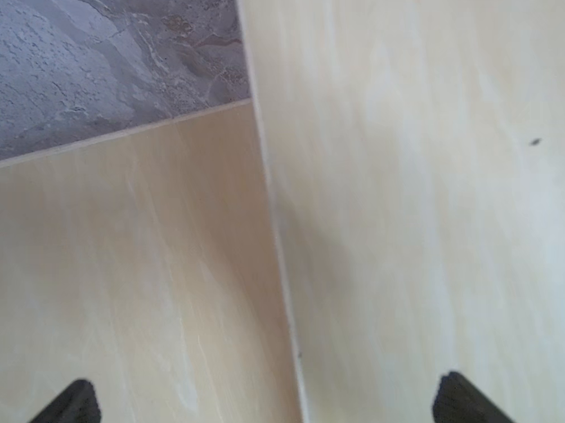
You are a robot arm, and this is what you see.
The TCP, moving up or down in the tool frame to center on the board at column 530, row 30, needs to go 7.4 cm up.
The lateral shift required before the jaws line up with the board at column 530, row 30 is 7.6 cm to the right.
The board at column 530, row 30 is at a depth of 10.9 cm.
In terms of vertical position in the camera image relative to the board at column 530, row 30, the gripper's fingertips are further down.
